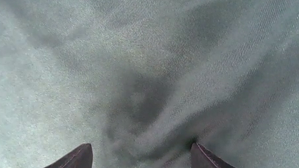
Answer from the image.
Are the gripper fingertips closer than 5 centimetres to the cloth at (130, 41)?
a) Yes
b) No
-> b)
